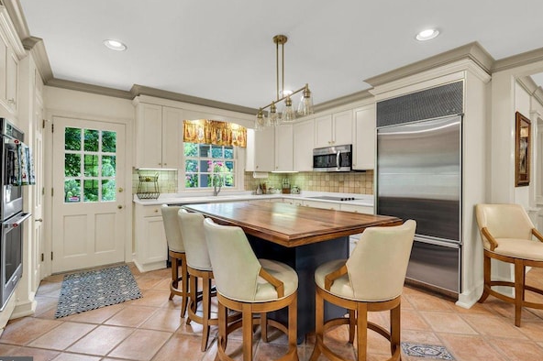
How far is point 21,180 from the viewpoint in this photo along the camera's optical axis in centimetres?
191

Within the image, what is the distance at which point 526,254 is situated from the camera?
2.36m

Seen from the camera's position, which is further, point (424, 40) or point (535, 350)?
point (424, 40)

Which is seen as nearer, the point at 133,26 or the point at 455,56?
the point at 133,26

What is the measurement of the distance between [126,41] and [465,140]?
334 centimetres

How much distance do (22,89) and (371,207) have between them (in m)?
3.92

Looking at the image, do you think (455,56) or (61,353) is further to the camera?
(455,56)

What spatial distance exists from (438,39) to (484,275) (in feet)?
7.60

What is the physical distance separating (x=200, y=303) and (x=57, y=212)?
2.33m

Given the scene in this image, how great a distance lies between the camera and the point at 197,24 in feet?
7.06

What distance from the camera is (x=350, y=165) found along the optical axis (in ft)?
13.3

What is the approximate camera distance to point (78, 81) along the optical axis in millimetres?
3382

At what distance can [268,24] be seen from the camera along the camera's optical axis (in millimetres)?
2152

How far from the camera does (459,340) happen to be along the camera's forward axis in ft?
6.88

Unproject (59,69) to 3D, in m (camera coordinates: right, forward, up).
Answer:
(-2.46, 3.00, 1.29)

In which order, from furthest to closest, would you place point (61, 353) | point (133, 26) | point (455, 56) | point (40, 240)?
1. point (40, 240)
2. point (455, 56)
3. point (133, 26)
4. point (61, 353)

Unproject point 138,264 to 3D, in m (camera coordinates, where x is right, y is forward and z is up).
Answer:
(-1.82, 3.57, -1.15)

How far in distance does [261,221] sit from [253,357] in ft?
3.13

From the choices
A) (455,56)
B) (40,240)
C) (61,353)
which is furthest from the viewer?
(40,240)

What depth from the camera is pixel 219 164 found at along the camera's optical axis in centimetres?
485

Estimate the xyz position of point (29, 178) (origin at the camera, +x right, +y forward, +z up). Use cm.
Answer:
(-193, 205, 2)

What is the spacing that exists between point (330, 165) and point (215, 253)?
3119 mm

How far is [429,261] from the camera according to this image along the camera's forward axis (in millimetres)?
2914
